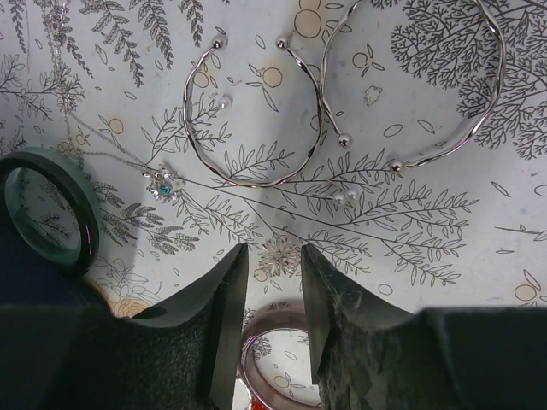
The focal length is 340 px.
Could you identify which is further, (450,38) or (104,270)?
(104,270)

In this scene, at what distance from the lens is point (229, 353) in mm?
91

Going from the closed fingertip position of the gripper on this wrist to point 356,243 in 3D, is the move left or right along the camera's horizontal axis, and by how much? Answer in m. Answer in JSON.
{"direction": "right", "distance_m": 0.037}

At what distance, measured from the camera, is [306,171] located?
0.15 meters

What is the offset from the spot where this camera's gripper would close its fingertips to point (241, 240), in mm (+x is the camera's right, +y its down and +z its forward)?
(-17, -2, 22)

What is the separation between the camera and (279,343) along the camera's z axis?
187 mm

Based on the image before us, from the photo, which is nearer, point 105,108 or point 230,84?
point 230,84

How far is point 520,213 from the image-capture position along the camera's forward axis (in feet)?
0.42

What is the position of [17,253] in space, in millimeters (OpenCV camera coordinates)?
(-147, 25, 188)

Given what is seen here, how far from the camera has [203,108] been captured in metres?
0.15

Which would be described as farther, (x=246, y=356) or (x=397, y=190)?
(x=246, y=356)

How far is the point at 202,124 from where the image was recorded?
0.511ft

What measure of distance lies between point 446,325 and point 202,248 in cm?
15.9

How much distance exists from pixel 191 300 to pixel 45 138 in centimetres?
16.5

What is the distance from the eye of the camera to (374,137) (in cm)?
13.4

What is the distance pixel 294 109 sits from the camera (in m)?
0.14

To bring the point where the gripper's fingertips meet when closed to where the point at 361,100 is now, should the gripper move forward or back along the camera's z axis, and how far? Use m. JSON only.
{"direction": "back", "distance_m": 0.019}

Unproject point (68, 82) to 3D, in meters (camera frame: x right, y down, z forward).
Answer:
(-0.108, -0.065, 0.171)

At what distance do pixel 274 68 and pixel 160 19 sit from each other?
5.7cm

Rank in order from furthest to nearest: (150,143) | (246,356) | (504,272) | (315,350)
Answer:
(246,356) > (150,143) > (504,272) > (315,350)

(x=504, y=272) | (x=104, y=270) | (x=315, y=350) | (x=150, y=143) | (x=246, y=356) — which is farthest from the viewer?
(x=104, y=270)

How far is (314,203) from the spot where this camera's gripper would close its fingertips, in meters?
0.03

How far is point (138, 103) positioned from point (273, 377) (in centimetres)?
16.9

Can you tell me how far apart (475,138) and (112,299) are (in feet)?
0.73

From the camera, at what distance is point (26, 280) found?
178 mm

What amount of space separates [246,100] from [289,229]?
0.203ft

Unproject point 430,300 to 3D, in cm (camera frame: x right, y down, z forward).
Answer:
(7.0, 4.1, 15.0)
